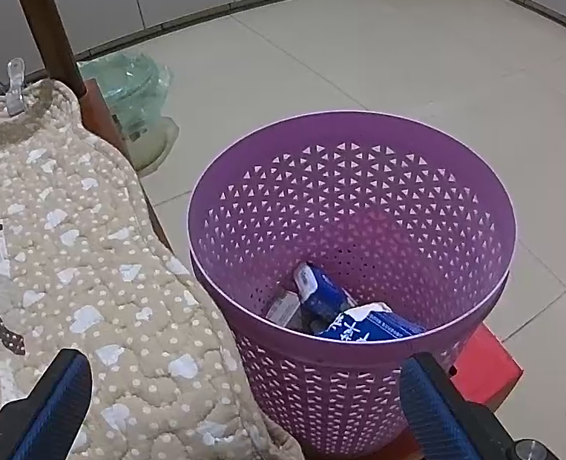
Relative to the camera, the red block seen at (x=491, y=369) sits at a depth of 45.1 cm.
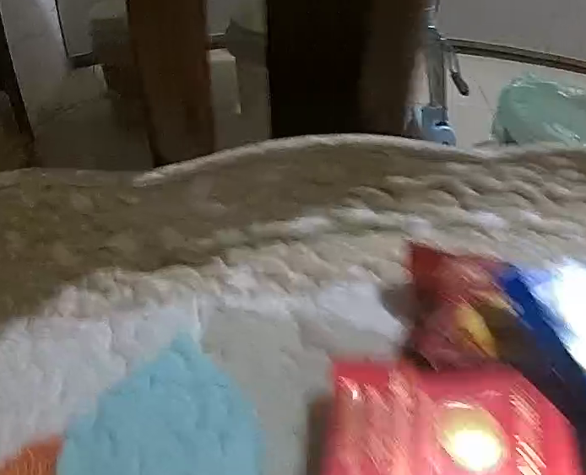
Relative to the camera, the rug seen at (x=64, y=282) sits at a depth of 26.1 cm.
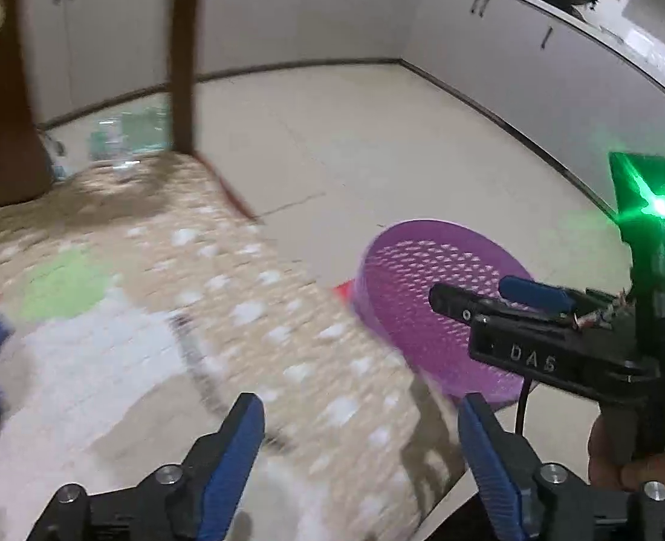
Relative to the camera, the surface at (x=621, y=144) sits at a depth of 127.5 cm.
